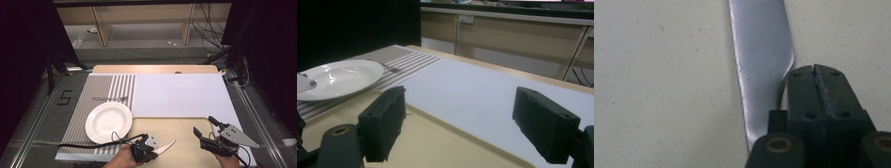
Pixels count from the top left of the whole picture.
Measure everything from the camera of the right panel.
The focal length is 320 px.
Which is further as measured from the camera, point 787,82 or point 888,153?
point 787,82

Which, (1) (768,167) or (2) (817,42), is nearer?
(1) (768,167)

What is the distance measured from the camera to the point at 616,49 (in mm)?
121

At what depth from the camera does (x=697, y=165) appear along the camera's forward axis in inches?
4.44

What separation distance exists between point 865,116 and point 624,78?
0.274 feet

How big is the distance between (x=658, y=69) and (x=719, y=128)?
0.099ft

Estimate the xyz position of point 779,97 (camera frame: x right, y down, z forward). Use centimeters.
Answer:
(1.1, 0.4, 9.8)

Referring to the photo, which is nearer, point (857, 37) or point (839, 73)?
point (839, 73)

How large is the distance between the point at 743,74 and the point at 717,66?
1.0cm

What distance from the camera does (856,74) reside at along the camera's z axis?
12.0cm

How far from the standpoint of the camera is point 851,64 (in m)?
0.120

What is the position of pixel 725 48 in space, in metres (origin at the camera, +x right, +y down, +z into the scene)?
(-0.006, -0.013, 0.121)

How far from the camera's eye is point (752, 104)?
108 mm

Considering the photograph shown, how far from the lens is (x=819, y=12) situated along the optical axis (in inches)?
4.91

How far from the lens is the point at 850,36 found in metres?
0.123

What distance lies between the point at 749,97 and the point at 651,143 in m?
0.036

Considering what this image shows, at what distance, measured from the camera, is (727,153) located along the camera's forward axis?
4.47 inches
